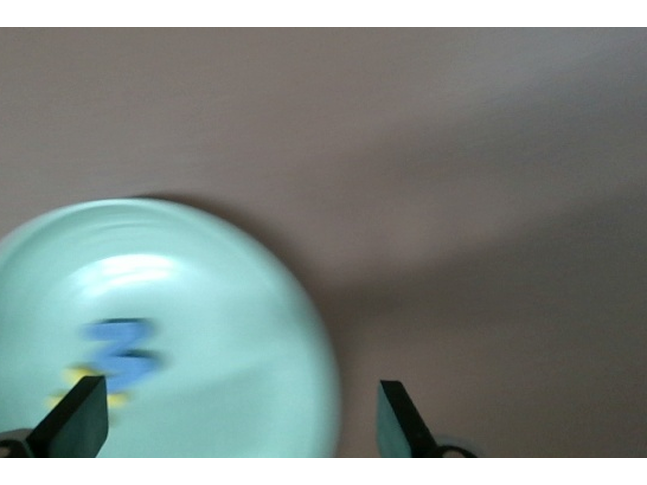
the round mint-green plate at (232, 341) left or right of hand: Left.
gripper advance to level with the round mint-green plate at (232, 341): 76 mm.
